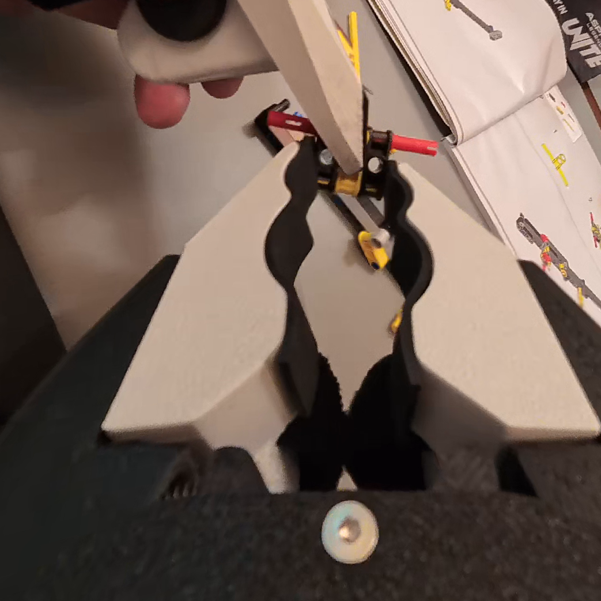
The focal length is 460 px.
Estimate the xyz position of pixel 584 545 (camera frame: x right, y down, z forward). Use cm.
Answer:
(3.0, 2.5, 5.1)

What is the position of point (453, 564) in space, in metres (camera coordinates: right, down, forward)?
(0.016, 0.026, 0.052)

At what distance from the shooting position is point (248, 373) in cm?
7.6

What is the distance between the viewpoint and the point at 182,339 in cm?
8.2

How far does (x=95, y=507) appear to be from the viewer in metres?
0.065

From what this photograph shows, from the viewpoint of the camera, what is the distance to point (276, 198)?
110mm

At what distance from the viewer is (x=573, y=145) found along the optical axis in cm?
37.1

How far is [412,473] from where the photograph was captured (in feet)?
0.760

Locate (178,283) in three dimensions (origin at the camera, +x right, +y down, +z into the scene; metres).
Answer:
(-0.022, -0.005, 0.092)

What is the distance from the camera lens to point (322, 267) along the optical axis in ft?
0.782

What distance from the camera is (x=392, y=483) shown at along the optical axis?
0.764 ft

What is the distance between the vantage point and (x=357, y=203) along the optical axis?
0.799 feet
